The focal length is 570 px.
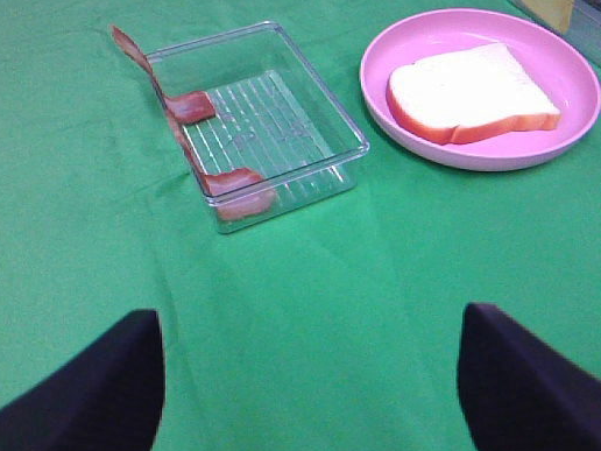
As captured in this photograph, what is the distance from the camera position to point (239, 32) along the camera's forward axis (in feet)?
1.74

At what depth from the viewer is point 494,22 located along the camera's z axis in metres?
0.57

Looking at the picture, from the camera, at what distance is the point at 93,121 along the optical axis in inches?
20.68

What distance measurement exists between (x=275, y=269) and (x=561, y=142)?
0.25 metres

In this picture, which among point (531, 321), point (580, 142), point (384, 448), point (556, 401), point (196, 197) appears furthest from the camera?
point (580, 142)

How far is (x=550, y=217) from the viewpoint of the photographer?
45.0 centimetres

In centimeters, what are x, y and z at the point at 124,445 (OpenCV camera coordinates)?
(-3.0, 3.7, 10.0)

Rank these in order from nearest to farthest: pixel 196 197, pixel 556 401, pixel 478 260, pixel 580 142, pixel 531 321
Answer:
pixel 556 401
pixel 531 321
pixel 478 260
pixel 196 197
pixel 580 142

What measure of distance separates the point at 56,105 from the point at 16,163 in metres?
0.08

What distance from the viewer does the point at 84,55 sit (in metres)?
0.59

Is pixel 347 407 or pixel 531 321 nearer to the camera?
pixel 347 407

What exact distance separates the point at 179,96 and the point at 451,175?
0.861 ft

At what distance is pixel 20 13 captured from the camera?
2.087 ft

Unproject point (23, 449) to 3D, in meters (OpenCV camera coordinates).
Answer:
(-0.033, 0.027, 0.072)

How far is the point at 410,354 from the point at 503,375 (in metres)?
0.29

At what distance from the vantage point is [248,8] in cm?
63.7

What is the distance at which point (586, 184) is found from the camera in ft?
1.54

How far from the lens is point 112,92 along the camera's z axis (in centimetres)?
55.0

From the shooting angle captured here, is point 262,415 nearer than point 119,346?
No

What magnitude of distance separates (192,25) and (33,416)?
23.52 inches

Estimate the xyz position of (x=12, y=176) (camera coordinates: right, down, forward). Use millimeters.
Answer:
(-240, -41, 485)

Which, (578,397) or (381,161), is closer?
(578,397)

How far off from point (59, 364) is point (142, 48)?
0.34 meters
